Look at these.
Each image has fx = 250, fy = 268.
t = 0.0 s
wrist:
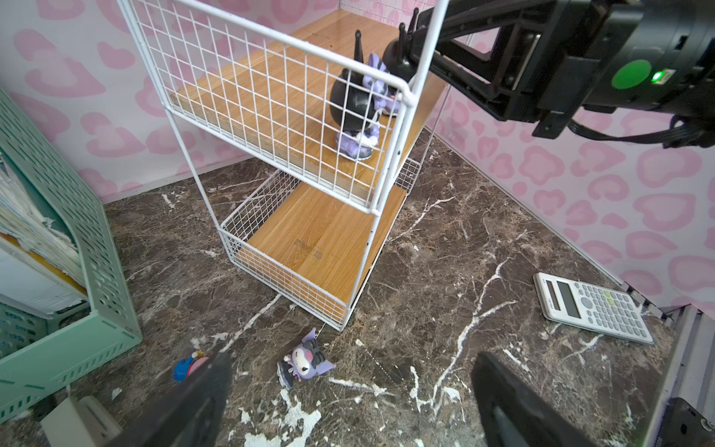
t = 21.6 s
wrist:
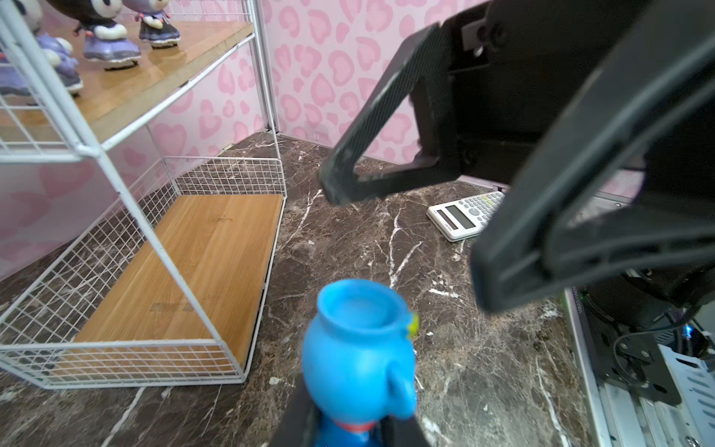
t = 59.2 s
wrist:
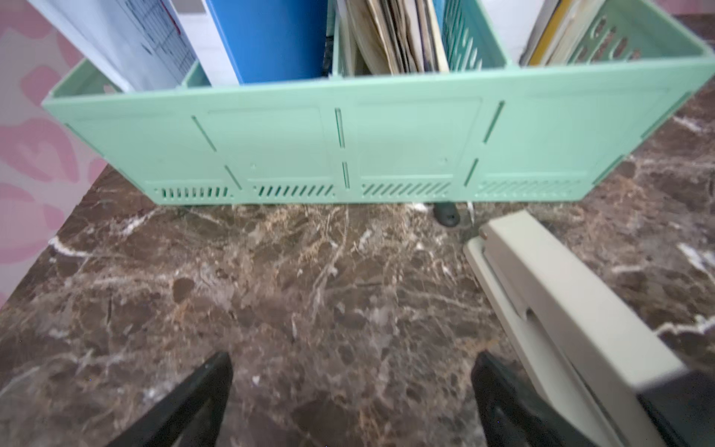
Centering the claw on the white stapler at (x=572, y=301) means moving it 93 mm to the right and 14 mm up.
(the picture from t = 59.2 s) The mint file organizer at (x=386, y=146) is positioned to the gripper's right.
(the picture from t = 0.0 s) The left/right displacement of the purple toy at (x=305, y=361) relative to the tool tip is 52 mm to the left.
